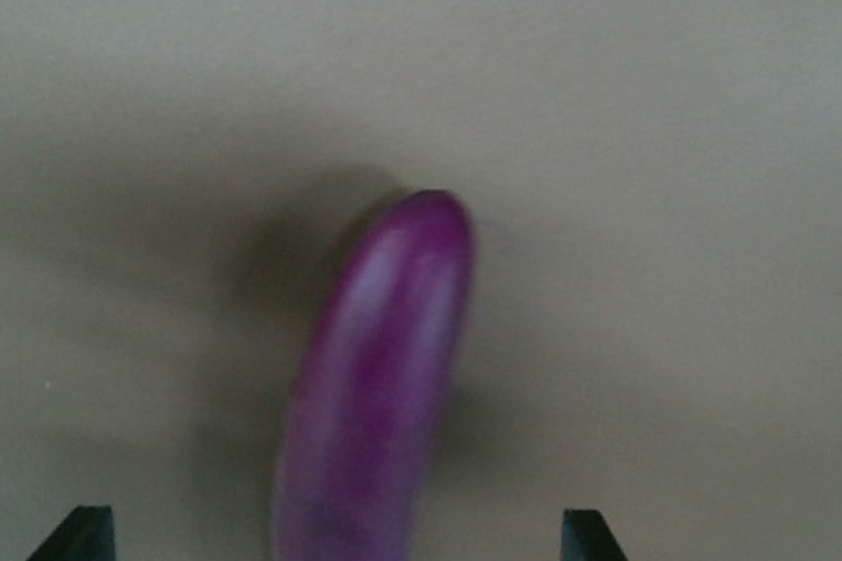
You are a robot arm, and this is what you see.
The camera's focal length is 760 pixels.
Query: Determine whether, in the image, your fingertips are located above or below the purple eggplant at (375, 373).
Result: below
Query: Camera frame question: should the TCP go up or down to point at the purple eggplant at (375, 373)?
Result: up
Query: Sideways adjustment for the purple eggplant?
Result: right: 0.7cm
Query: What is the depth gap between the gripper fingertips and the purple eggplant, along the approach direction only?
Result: 2.2cm
